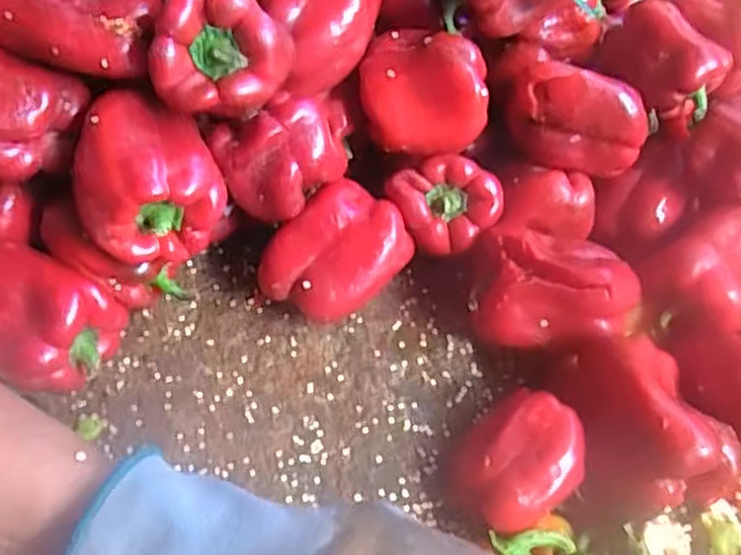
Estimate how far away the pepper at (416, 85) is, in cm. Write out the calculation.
Endpoints: (359, 92), (489, 93)
Real size ≈ 8.3 cm
Apparent size = √((489 - 359)² + (93 - 92)²) = 130 px
Focal length ≈ 730 px
Distance = focal length × real size / apparent size = 730 × 8.3 / 130 = 46.6 cm
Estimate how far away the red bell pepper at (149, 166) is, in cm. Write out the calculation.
Endpoints: (134, 90), (134, 264)
Real size ≈ 10.3 cm
Apparent size = 264 - 90 = 174 px
Distance = focal length × real size / apparent size = 730 × 10.3 / 174 = 43.2 cm
